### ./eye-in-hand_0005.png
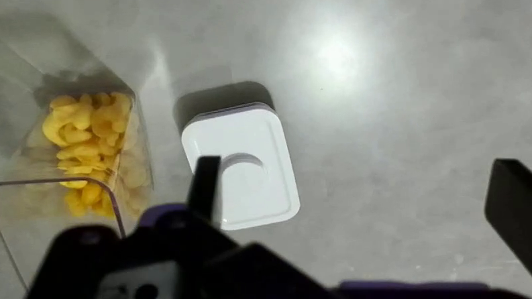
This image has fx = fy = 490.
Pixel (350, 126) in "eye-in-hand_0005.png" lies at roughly 548 mm from the camera.
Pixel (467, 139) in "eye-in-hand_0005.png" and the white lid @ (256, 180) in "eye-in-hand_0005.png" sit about 249 mm from each other.
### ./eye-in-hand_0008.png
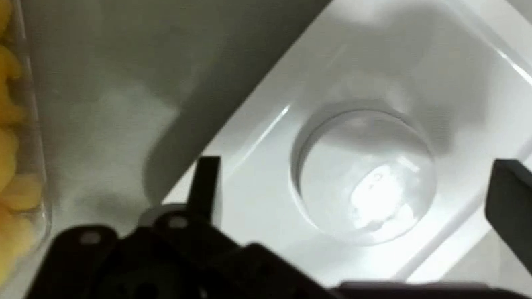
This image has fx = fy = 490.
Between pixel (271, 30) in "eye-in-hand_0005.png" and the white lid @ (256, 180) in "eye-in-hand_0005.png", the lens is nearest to pixel (271, 30) in "eye-in-hand_0005.png".
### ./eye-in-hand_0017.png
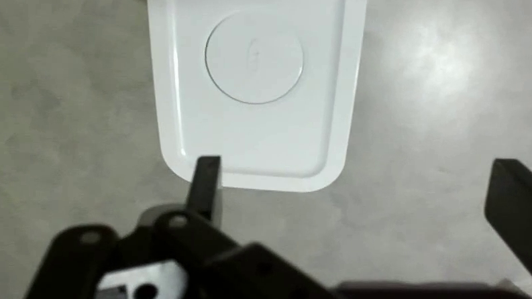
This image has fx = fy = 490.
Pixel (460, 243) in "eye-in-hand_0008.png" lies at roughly 228 mm from the camera.
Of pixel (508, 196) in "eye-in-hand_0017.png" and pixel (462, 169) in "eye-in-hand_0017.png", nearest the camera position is pixel (508, 196) in "eye-in-hand_0017.png".
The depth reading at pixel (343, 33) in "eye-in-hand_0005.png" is 481 mm.
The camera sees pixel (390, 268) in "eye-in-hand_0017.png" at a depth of 536 mm.
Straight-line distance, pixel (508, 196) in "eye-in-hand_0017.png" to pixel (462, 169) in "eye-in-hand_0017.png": 332 mm.
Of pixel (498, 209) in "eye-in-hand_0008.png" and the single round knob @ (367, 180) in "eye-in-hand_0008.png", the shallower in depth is pixel (498, 209) in "eye-in-hand_0008.png".
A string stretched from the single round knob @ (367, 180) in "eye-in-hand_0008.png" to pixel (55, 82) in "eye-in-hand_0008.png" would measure 142 mm.
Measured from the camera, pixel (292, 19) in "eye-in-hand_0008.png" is 206 mm away.
